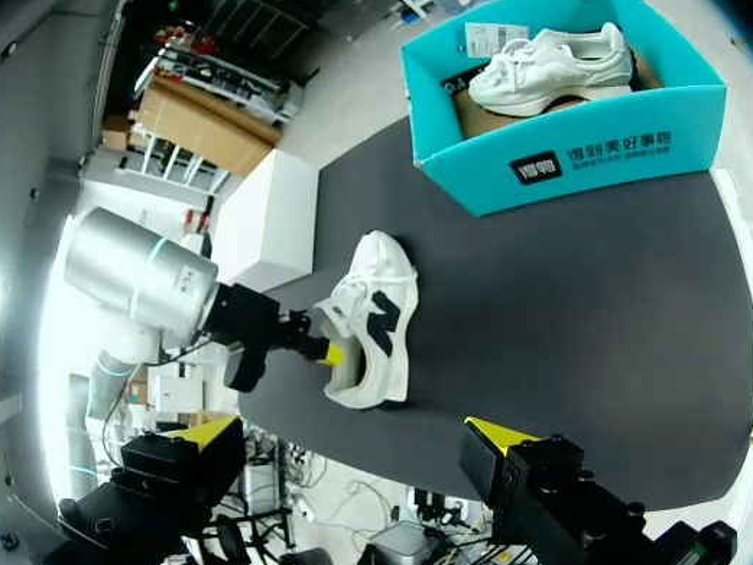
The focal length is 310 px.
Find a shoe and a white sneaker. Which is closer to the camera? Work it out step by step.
Shoe: at (508, 88), depth: about 31.6 cm
White sneaker: at (370, 307), depth: about 44.5 cm
Comparison: 31.6 < 44.5
Closer: shoe
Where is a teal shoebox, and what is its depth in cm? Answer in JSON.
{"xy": [578, 133], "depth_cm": 20.4}
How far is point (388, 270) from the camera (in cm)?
46.5
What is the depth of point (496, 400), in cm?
36.2
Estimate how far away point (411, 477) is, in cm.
43.5
